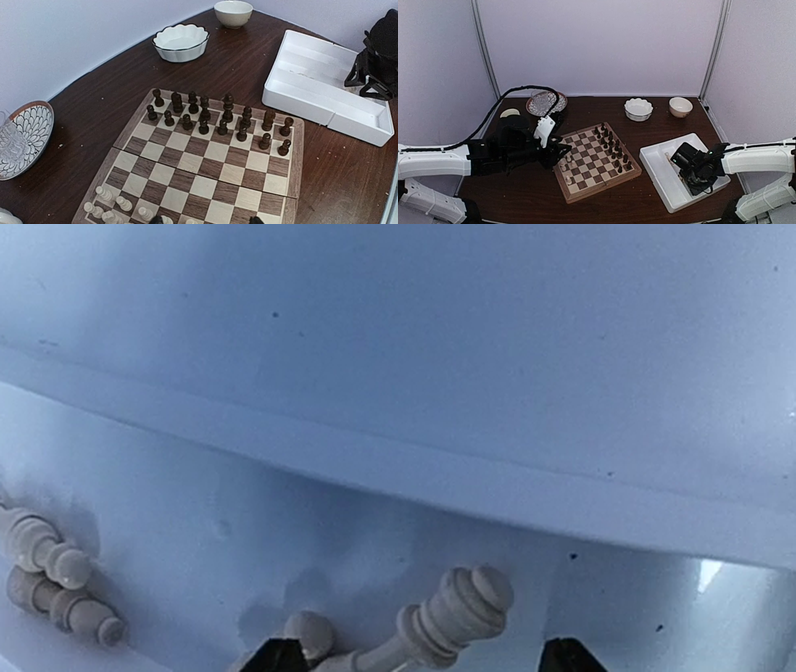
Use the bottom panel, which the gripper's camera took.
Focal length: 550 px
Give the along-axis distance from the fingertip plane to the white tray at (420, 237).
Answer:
~42 mm
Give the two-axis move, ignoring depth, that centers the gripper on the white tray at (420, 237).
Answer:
left by 0 mm and up by 70 mm
